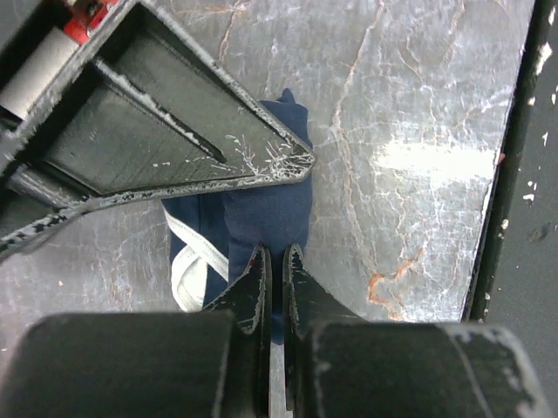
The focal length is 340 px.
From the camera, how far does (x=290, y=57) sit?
0.17 m

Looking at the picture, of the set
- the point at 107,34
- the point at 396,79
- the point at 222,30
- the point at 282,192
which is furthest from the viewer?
the point at 222,30

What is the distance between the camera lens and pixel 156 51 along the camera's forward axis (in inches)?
4.21

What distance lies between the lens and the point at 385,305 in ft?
0.52

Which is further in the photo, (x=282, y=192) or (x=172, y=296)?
(x=172, y=296)

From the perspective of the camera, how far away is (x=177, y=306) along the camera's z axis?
0.19m

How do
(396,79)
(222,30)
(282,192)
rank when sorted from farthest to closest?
(222,30), (396,79), (282,192)

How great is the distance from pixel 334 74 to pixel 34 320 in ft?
0.75

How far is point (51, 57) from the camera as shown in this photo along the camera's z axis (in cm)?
10.0

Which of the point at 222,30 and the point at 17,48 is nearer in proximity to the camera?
the point at 17,48

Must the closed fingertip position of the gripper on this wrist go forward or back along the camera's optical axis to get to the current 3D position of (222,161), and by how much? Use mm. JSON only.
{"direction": "back", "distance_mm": 30}

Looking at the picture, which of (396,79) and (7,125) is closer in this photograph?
(7,125)

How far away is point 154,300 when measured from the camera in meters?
0.19

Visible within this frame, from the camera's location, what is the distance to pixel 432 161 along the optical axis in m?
0.15

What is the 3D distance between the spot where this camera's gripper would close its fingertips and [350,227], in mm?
38

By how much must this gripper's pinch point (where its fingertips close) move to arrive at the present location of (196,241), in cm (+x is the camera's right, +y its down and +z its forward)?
(-4.2, -0.3, 2.1)

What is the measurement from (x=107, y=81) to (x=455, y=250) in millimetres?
150

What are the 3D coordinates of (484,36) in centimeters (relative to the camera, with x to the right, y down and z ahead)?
(8.9, -7.8, 15.0)

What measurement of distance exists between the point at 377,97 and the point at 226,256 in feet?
0.35

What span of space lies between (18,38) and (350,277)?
14.9 centimetres

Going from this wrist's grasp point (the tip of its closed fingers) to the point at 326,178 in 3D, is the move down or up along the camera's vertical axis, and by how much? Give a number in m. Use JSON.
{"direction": "up", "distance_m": 0.034}

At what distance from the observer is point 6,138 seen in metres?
0.09

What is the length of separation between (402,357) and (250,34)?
18.3 centimetres

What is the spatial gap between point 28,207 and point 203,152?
0.05 metres

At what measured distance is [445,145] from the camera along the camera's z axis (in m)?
0.15

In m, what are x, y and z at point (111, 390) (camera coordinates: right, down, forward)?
(-0.016, 0.016, 0.030)

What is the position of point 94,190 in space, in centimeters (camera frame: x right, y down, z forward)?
(-5.9, -0.6, 10.6)
